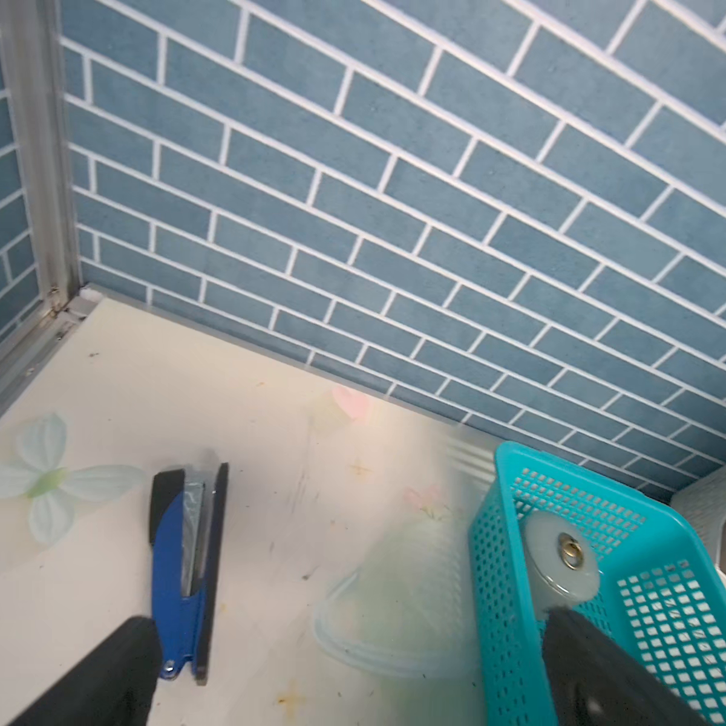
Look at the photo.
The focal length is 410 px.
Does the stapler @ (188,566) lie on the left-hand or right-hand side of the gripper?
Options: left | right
left
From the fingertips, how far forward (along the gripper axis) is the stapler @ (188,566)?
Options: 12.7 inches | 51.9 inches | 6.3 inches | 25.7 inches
6.3 inches
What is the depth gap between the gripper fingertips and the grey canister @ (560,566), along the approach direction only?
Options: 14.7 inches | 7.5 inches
7.5 inches
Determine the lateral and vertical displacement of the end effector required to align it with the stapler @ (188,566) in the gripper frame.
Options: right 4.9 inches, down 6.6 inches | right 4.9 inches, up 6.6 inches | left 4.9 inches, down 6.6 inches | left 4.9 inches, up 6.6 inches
left 4.9 inches, down 6.6 inches
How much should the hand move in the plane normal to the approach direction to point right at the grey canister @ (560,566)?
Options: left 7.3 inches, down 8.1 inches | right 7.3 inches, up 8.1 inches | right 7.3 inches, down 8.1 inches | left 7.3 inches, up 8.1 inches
right 7.3 inches, down 8.1 inches
